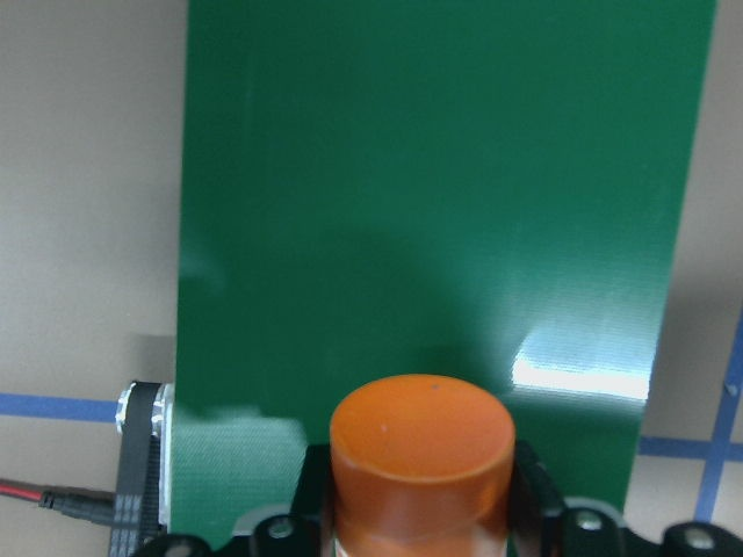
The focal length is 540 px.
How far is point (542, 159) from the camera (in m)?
0.16
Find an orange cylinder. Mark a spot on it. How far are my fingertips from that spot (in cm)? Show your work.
Where the fingertips would meet: pixel (416, 473), depth ≈ 16.0 cm
Orange cylinder: pixel (422, 443), depth ≈ 13.7 cm
Ahead = object depth − fingertip depth = 13.7 − 16.0 = -2.3 cm
Right of the fingertips ≈ 0.0 cm
Down from the fingertips ≈ -1.6 cm
Straight-line distance = √(ahead² + right² + down²) = √((-2.3)² + 0.0² + (-1.6)²) = 2.8 cm
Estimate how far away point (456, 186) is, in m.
0.16
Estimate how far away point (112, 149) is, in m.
0.22
